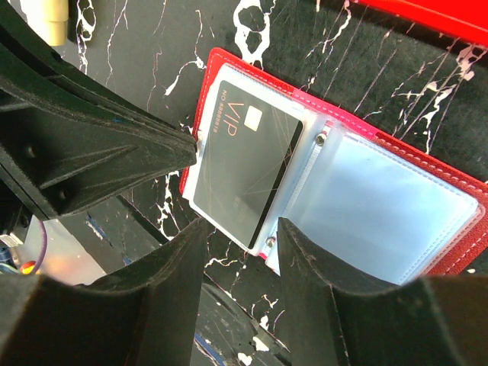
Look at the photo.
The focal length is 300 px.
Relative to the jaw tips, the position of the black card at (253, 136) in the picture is higher.
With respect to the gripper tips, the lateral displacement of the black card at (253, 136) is 0.6 cm right.
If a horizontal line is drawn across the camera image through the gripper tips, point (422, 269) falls below it.
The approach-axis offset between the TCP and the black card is 3.9 cm.
